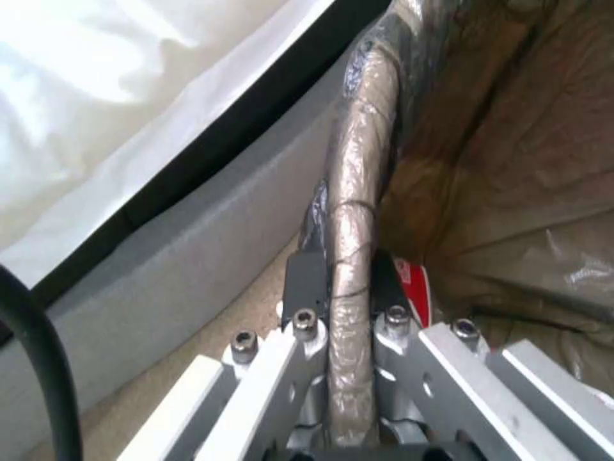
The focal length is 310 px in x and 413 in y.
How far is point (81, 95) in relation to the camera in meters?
0.256

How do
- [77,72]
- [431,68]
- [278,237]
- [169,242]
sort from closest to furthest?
1. [431,68]
2. [77,72]
3. [169,242]
4. [278,237]

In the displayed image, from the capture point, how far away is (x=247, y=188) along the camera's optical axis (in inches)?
17.58

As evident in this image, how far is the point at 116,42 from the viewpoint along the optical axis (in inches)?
9.76

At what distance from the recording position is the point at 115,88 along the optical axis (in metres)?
0.257

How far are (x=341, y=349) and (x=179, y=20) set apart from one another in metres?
0.231

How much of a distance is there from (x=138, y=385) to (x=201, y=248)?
0.213 metres

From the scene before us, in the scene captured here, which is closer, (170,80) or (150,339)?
(170,80)

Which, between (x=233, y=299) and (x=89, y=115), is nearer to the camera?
(x=89, y=115)

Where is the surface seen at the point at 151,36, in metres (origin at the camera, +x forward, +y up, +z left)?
(0.243, 0.114, 0.121)

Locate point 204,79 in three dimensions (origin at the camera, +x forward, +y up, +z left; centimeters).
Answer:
(28.0, 10.2, 9.1)

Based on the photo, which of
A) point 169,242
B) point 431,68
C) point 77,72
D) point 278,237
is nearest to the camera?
point 431,68

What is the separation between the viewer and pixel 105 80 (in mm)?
256

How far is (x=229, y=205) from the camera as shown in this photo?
1.442ft

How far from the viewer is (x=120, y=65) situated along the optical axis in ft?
0.829

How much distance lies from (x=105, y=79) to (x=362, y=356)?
27.2 centimetres

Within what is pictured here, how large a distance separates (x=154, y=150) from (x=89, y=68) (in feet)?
0.221

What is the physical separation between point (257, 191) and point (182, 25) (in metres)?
0.233

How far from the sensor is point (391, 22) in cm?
12.3

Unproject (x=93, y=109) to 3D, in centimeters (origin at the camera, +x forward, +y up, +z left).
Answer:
(25.8, 7.6, 17.6)

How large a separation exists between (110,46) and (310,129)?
281mm

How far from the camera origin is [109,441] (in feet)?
1.494
